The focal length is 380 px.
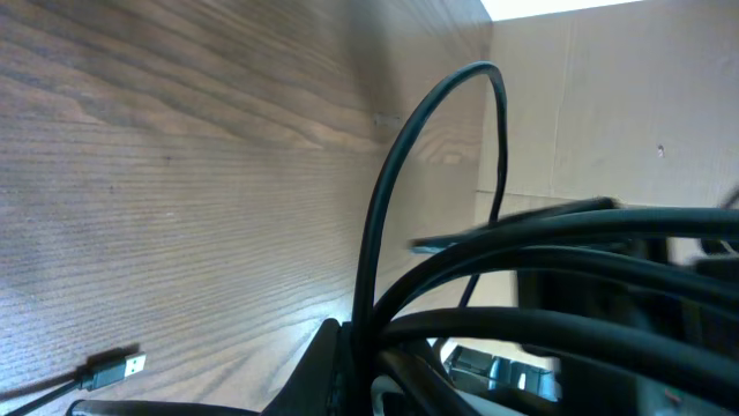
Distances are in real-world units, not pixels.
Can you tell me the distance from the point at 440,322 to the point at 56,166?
211 mm

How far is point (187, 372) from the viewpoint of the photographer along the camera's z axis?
269 millimetres

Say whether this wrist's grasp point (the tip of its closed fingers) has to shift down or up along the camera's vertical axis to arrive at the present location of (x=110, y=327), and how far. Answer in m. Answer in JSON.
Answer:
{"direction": "down", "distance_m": 0.037}

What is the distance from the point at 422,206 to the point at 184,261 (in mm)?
429

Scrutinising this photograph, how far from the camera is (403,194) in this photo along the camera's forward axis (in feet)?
1.84

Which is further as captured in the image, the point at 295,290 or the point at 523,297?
the point at 295,290

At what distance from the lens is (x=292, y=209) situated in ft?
1.14

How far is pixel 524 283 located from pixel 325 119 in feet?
0.84

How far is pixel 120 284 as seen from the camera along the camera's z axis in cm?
22.2

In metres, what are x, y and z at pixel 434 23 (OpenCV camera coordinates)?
(0.098, -0.292, 0.590)

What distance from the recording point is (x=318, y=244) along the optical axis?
0.39m

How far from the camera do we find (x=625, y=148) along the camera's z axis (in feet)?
2.56

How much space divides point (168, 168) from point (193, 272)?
7.5cm

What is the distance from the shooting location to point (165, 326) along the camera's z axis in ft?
0.82

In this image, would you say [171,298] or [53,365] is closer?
[53,365]

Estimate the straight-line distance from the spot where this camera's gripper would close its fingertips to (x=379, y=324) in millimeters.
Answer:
11

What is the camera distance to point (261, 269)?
32.3cm

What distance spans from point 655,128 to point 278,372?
2.743ft

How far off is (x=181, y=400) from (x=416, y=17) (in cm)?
52.4

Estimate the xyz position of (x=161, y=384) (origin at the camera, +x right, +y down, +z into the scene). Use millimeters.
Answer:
(-143, 119, 252)

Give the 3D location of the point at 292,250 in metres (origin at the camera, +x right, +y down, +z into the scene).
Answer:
(-0.075, 0.039, 0.355)

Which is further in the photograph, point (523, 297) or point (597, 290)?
point (523, 297)

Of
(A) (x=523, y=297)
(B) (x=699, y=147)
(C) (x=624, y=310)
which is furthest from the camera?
(B) (x=699, y=147)

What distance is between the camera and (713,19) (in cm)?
70.6

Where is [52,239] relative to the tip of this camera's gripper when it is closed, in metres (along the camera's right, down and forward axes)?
(-0.163, -0.018, 0.095)

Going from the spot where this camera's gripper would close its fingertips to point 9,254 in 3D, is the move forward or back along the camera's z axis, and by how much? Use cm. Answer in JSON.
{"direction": "forward", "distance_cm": 8.1}

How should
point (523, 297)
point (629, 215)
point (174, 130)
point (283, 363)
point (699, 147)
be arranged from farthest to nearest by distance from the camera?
point (699, 147) → point (283, 363) → point (174, 130) → point (523, 297) → point (629, 215)
